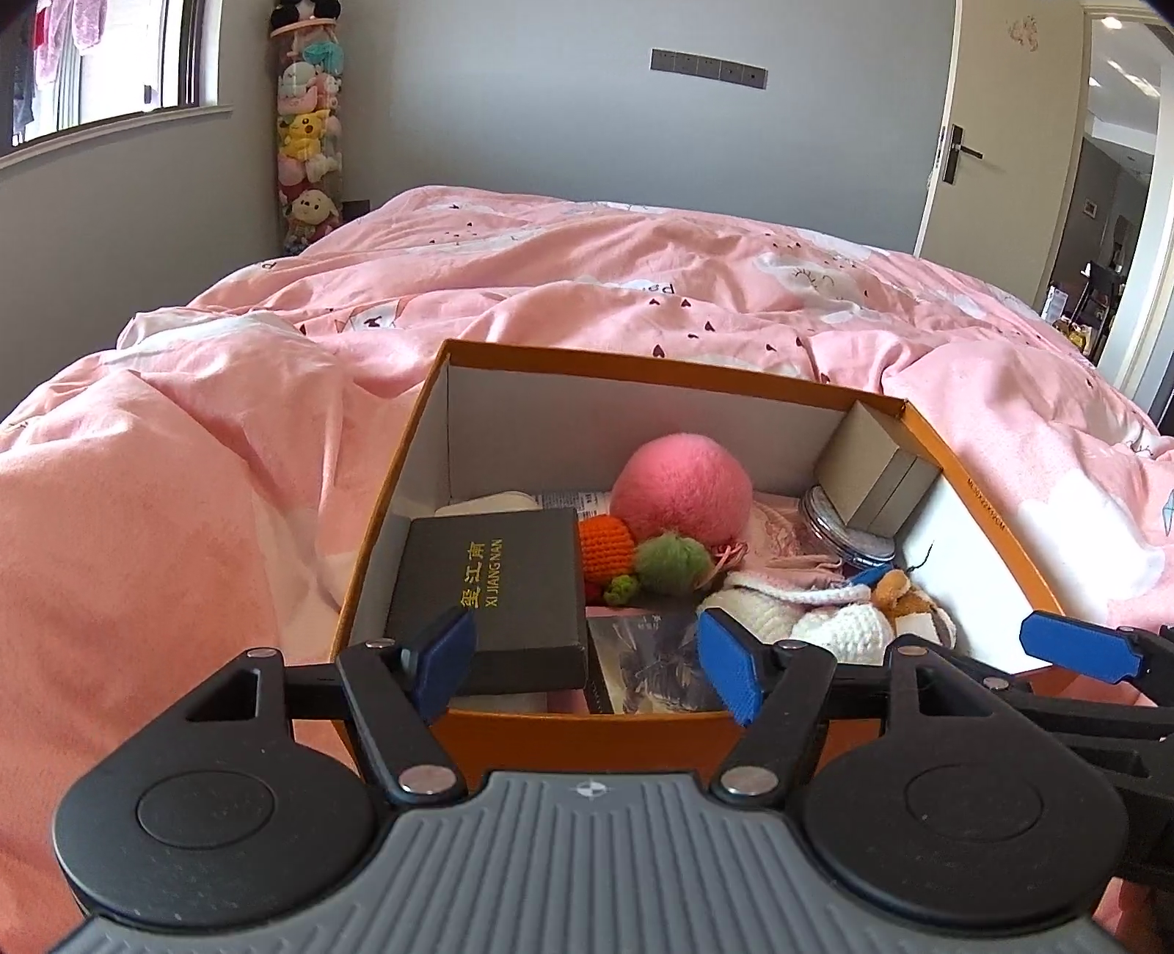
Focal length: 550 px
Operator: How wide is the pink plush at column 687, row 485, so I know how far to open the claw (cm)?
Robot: 7.5 cm
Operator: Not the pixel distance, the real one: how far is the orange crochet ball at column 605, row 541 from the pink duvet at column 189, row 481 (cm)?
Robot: 21.9 cm
